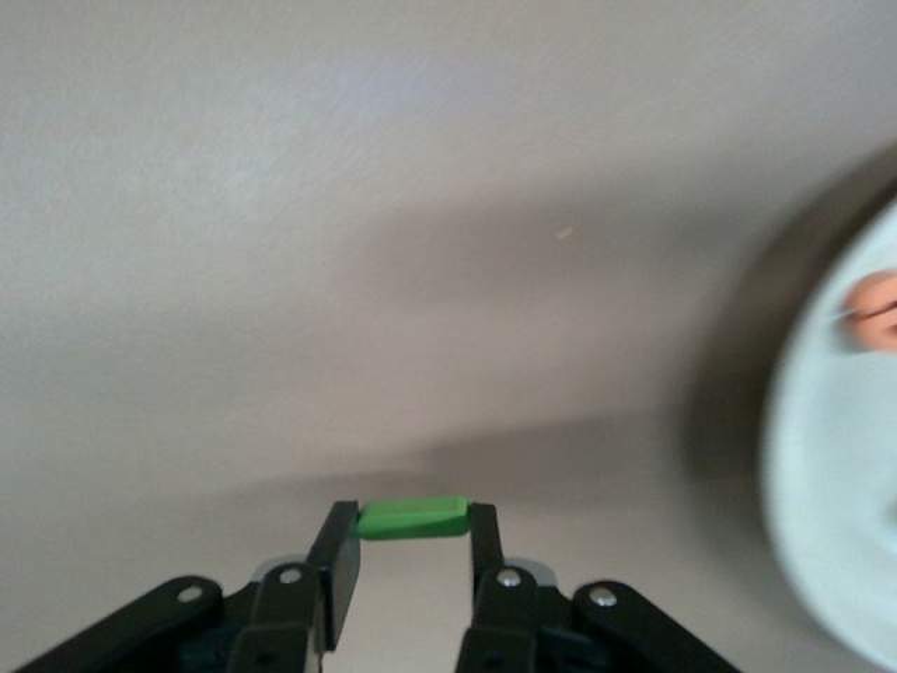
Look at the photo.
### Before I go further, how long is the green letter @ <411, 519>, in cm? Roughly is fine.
~3 cm

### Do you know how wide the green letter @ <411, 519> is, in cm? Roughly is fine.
~1 cm

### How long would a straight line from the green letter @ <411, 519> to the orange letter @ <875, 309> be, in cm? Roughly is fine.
~15 cm

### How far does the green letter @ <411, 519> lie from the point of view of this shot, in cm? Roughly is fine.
~15 cm

